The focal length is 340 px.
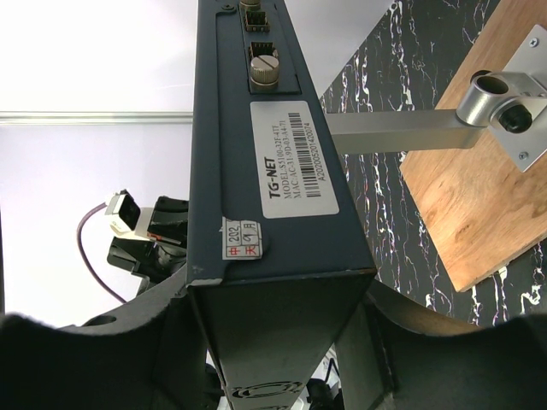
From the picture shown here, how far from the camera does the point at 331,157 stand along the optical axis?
3.76 inches

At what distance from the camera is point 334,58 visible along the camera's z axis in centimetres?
76.8

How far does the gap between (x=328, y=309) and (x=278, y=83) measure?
0.076m

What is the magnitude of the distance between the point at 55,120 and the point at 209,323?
1134 mm

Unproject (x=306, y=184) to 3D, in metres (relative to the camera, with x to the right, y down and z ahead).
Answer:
(0.008, -0.007, 0.089)

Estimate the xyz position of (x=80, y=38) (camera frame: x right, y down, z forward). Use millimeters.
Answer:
(-380, -329, 640)

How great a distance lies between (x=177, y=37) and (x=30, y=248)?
2.449ft

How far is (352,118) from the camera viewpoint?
1.029 ft

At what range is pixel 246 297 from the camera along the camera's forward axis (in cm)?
7.7

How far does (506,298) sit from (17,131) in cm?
122.5

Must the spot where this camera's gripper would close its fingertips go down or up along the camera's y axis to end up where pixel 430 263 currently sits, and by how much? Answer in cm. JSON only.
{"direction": "down", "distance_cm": 6.4}

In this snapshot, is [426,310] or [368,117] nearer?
[426,310]

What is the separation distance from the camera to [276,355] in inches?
4.57

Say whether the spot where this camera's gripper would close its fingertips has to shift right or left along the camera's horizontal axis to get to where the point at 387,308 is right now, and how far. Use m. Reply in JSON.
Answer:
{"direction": "right", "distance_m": 0.028}

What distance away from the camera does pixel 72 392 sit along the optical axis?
4.4 cm

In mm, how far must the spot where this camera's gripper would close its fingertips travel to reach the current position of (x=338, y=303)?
65

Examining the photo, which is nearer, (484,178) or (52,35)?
(484,178)

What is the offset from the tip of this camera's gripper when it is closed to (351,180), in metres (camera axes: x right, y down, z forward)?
(0.179, -0.086, 0.644)

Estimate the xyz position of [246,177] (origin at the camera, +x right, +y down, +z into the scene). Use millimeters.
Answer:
(-8, -8, 88)

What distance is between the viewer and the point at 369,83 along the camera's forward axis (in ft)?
2.234

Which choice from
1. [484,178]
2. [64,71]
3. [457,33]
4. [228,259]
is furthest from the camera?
[64,71]

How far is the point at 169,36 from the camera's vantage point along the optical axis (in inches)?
25.45

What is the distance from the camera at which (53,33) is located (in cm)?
62.2

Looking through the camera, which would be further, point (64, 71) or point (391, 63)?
point (64, 71)

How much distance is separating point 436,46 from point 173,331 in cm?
54.0

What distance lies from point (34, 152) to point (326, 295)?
1.162 m

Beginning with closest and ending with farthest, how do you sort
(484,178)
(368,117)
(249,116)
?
(249,116), (368,117), (484,178)
